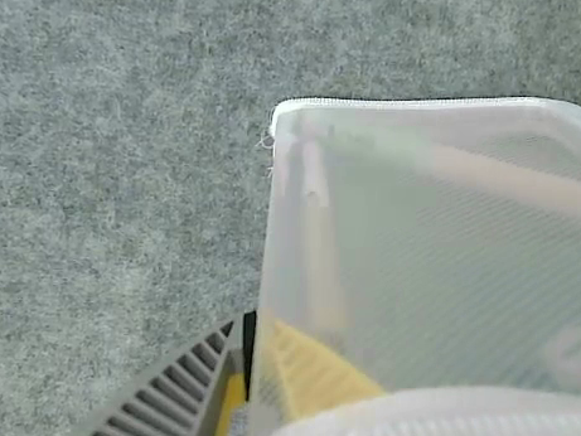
As the crow flies, the pale stick at 522,185 to point 202,175 is 13.2 centimetres.
Of point 264,203 and the pale stick at 522,185, the more distant from the viewpoint is point 264,203.
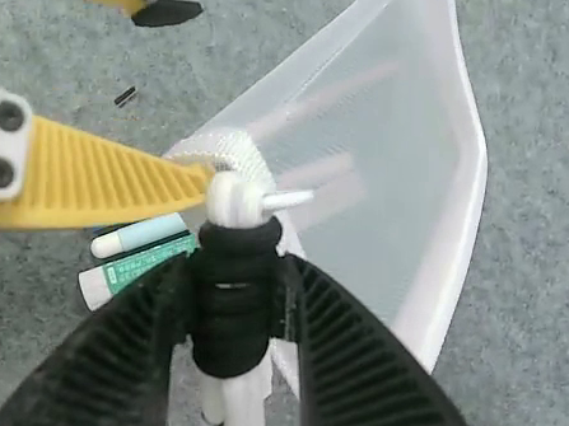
As the crow flies, the white knob at 229,195 to point 28,216 is 4.2 centimetres.
Of point 185,191 and point 5,190, the more distant from the viewpoint is point 185,191.
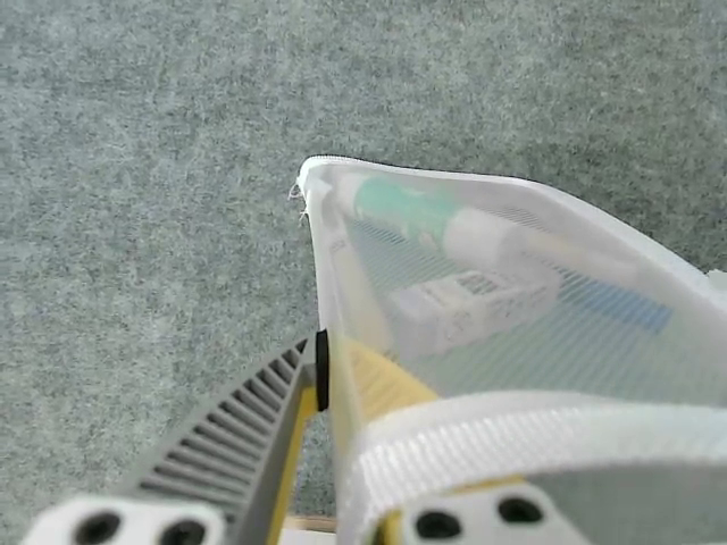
As the crow flies, point 209,424 to the green-and-white tube at 442,221 is 15.9 centimetres.
